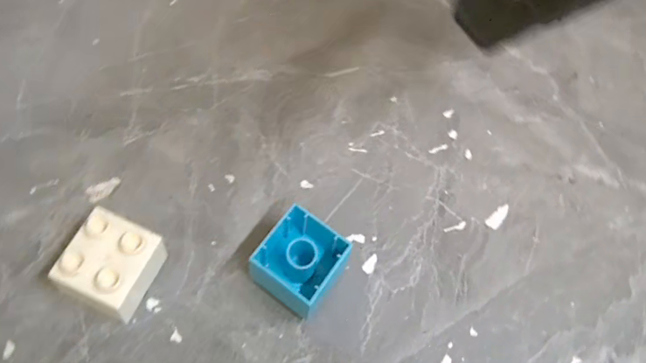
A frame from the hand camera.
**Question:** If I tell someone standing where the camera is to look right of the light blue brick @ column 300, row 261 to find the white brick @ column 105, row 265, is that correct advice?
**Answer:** no

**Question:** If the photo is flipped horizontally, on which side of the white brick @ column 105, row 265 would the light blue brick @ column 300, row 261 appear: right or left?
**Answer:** left

